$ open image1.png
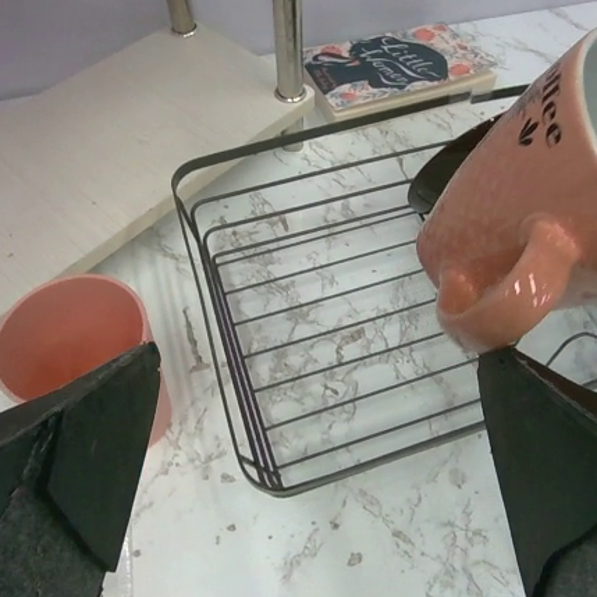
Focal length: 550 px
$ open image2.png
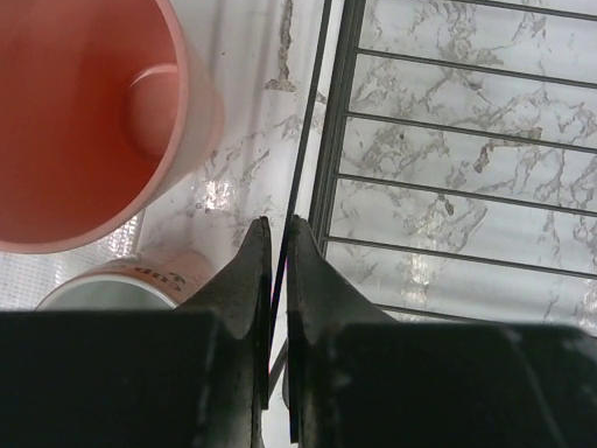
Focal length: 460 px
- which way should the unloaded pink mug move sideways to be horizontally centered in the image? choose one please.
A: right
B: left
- A
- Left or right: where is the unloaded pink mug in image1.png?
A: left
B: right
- B
